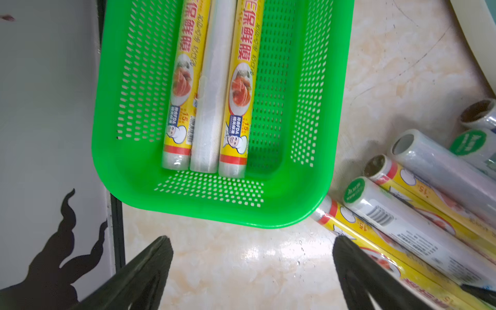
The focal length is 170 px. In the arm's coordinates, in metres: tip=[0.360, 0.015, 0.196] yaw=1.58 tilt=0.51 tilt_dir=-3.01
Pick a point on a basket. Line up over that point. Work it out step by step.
Basket: at (268, 218)
Where the gripper would land: (257, 195)
Error right in the image ≈ 0.013 m
Error up in the image ≈ -0.016 m
Image right, in the arm's axes = (cos(yaw), sin(yaw)) = (cos(1.58), sin(1.58)) = (-0.009, 1.000)
Image up, in the arm's axes = (-sin(yaw), cos(yaw)) = (-1.000, -0.009)
Move = error right × image right + error up × image up = 0.013 × (-0.009, 1.000) + (-0.016) × (-1.000, -0.009) = (0.016, 0.013) m
Goal = tip + move = (0.360, 0.015) + (0.016, 0.013) = (0.376, 0.028) m
Length of the move = √(0.016² + 0.013²) = 0.021 m
Lined up before moving (within 0.02 m)? 0.021 ≥ 0.02, so no
